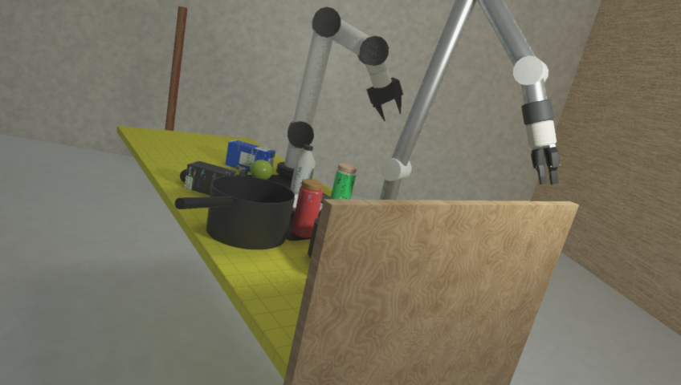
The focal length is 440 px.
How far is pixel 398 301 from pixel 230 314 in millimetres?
1597

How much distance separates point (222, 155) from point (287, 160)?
29.6 centimetres

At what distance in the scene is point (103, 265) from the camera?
2.265 m

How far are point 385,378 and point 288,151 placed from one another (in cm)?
106.5

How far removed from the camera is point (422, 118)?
1158 mm

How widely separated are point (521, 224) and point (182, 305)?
68.52 inches

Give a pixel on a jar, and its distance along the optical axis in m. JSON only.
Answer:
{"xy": [307, 208], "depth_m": 1.092}

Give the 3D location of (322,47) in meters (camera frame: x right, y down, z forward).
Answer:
(-0.064, -0.512, 1.542)

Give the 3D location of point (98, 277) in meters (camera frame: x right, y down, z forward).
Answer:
(-1.198, 0.419, 2.159)

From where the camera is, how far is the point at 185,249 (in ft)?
8.656

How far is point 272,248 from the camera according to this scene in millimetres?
1022

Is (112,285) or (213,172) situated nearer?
(213,172)

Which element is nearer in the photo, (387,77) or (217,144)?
(387,77)

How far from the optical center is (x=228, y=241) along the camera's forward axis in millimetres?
983

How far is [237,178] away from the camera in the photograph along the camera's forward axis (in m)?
1.120

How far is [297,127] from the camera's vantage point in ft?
5.247

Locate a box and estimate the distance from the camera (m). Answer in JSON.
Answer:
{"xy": [204, 176], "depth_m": 1.264}

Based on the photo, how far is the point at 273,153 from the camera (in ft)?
5.290

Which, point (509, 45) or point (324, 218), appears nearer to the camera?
point (324, 218)
